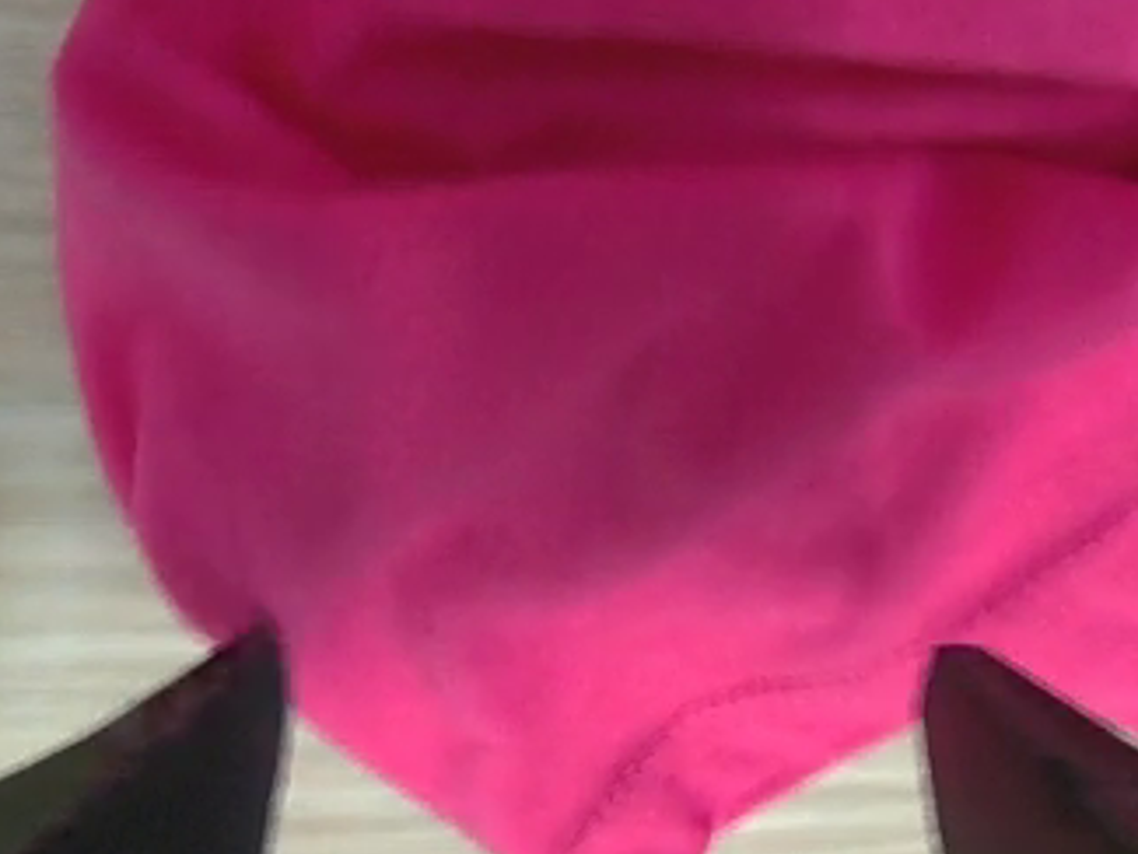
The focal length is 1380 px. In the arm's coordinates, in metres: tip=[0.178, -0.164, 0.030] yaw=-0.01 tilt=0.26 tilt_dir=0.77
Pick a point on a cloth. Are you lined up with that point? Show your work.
Cloth: at (1080, 162)
Going straight down, the gripper lands at: (600, 614)
Gap right in the image ≈ 0.042 m
Gap up in the image ≈ 0.055 m
Image right, in the arm's axes = (cos(yaw), sin(yaw)) = (cos(-0.01), sin(-0.01)) = (1.000, -0.010)
Image up, in the arm's axes = (-sin(yaw), cos(yaw)) = (0.010, 1.000)
Move = gap right × image right + gap up × image up = 0.042 × (1.000, -0.010) + 0.055 × (0.010, 1.000) = (0.043, 0.055) m
New position = tip + move = (0.178, -0.164) + (0.043, 0.055) = (0.221, -0.109) m
Length of the move = √(0.043² + 0.055²) = 0.070 m
Lined up (within 0.02 m)? 0.070 ≥ 0.02, so no
